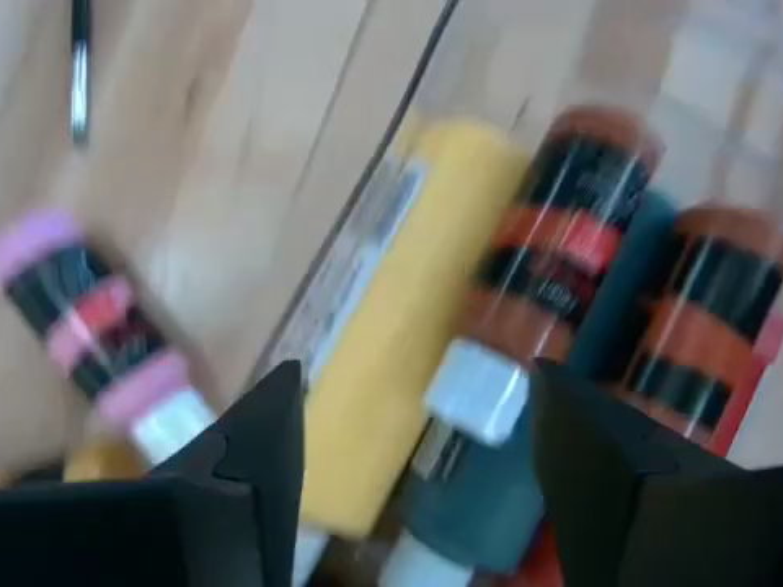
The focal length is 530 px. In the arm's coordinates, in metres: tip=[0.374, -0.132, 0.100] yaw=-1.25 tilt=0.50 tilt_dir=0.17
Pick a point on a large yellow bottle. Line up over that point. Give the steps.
Large yellow bottle: at (393, 310)
Spot straight below the gripper: (383, 386)
Offset right in the picture ≈ 0.004 m
Offset up in the picture ≈ 0.024 m
Picture right, in the arm's axes = (cos(yaw), sin(yaw)) = (cos(-1.25), sin(-1.25)) = (0.315, -0.949)
Picture up, in the arm's axes = (-sin(yaw), cos(yaw)) = (0.949, 0.315)
Move = offset right · picture right + offset up · picture up = 0.004 · (0.315, -0.949) + 0.024 · (0.949, 0.315) = (0.024, 0.004) m
Goal = tip + move = (0.374, -0.132) + (0.024, 0.004) = (0.398, -0.128) m
Length of the move = √(0.024² + 0.004²) = 0.024 m
Lined up before the move (within 0.02 m)? 0.024 ≥ 0.02, so no
